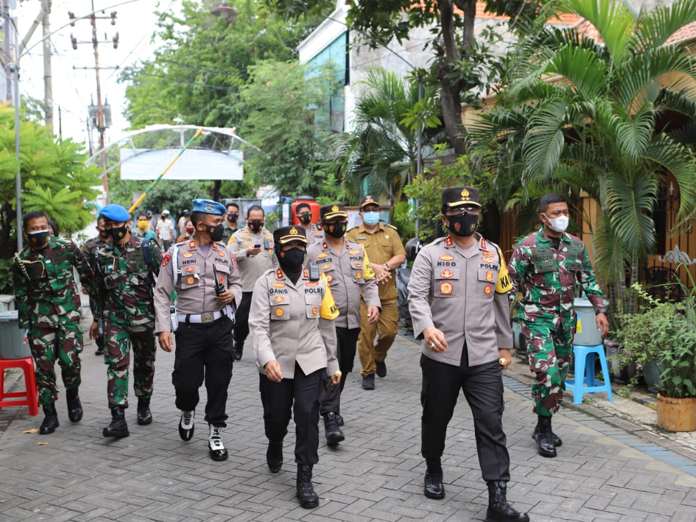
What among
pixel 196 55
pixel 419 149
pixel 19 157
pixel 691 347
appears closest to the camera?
pixel 691 347

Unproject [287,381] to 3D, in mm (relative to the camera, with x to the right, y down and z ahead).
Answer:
(-420, 835, 5341)

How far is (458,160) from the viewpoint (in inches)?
445

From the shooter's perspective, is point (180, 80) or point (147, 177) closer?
point (147, 177)

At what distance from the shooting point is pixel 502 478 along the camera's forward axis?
4717 millimetres

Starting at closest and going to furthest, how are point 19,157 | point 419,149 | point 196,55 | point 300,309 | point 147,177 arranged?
point 300,309 → point 19,157 → point 419,149 → point 147,177 → point 196,55

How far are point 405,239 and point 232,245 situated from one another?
16.0ft

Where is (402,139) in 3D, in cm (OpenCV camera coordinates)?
(109, -243, 1547)

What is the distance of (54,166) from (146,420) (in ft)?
21.5

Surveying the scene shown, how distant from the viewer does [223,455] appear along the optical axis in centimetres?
605

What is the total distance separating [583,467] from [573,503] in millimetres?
801

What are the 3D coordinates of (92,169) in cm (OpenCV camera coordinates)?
(-428, -154, 1291)

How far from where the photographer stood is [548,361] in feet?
19.9

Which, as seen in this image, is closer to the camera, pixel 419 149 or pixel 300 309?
pixel 300 309

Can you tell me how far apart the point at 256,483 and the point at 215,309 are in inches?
57.6

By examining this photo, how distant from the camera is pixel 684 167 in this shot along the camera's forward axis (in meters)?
7.69

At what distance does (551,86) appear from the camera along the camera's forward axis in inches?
340

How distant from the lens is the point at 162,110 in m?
41.8

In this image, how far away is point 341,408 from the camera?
7.71m

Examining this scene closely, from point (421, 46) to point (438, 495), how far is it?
723 inches

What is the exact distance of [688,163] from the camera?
25.3ft

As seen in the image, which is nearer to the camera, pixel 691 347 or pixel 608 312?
pixel 691 347

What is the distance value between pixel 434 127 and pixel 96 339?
758 centimetres
